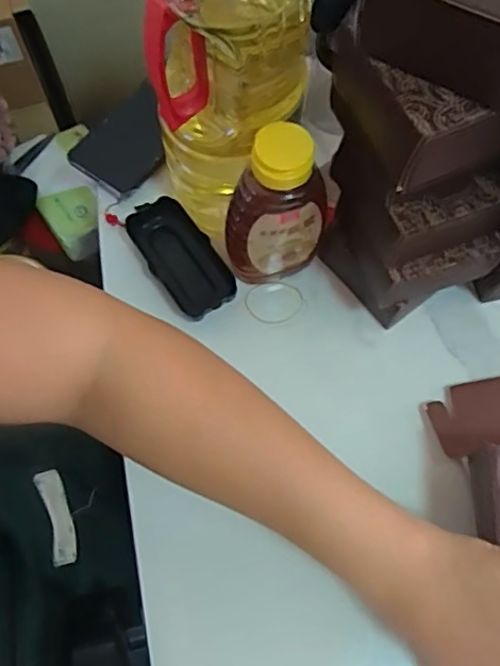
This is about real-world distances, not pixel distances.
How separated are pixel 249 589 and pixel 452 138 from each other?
1.080 feet

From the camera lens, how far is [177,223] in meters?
0.532

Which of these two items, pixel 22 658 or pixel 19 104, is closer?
pixel 22 658

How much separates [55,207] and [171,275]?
0.694ft

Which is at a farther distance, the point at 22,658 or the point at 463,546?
the point at 22,658

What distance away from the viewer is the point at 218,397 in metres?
0.348

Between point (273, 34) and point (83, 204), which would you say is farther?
point (83, 204)

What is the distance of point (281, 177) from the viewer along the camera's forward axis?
398mm

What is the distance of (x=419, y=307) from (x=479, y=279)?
53mm

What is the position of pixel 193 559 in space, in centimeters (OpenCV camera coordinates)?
(-4.1, 16.0, 44.3)

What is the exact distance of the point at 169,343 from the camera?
345 millimetres

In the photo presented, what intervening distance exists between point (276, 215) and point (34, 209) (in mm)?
353

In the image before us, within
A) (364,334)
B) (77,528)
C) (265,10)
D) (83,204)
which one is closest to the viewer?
(265,10)

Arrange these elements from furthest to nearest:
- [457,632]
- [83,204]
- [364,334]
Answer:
[83,204], [364,334], [457,632]

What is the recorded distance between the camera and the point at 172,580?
441 millimetres

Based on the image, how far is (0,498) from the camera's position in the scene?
42.6 centimetres

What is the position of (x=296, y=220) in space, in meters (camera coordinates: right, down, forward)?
(0.033, -0.080, 0.437)

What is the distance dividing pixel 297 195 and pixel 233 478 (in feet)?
0.626

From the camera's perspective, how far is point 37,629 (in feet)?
1.366

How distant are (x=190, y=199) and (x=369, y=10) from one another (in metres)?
0.262

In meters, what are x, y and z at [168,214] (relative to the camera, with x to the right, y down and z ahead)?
(-0.071, -0.104, 0.530)

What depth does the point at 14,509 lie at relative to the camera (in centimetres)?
42.7

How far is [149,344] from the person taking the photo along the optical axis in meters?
0.335
